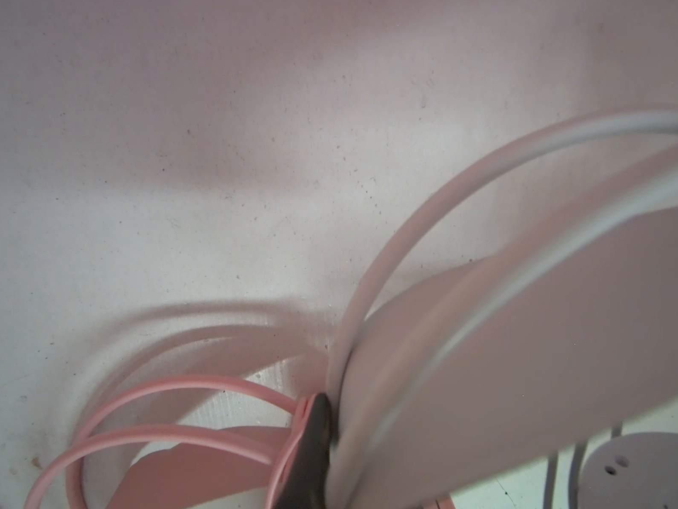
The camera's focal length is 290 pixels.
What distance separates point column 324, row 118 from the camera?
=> 146 mm
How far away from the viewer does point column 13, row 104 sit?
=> 121 mm
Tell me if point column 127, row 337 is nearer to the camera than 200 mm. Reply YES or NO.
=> YES
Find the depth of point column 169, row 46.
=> 126 mm
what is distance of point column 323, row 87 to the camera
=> 142 mm
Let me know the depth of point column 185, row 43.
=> 127 mm
